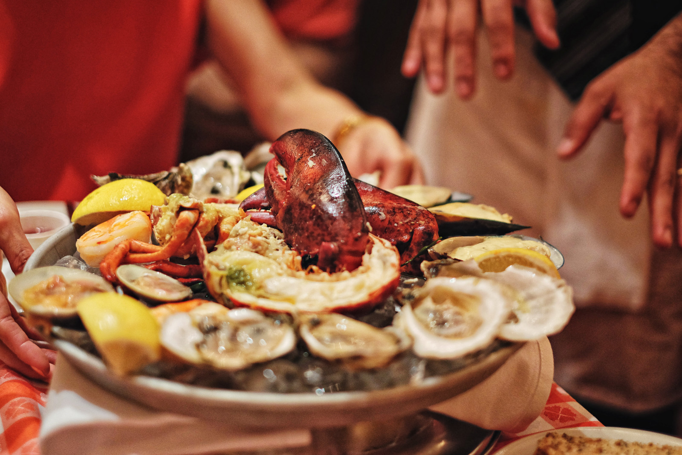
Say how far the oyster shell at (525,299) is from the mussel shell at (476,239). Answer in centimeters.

9.2 centimeters

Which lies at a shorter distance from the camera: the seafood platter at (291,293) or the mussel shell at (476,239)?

The seafood platter

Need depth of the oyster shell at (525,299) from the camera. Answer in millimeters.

356 millimeters

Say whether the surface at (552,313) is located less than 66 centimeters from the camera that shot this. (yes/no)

Yes

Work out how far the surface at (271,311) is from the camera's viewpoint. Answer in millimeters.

348 millimeters

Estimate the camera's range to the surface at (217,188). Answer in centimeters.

55.4 centimeters

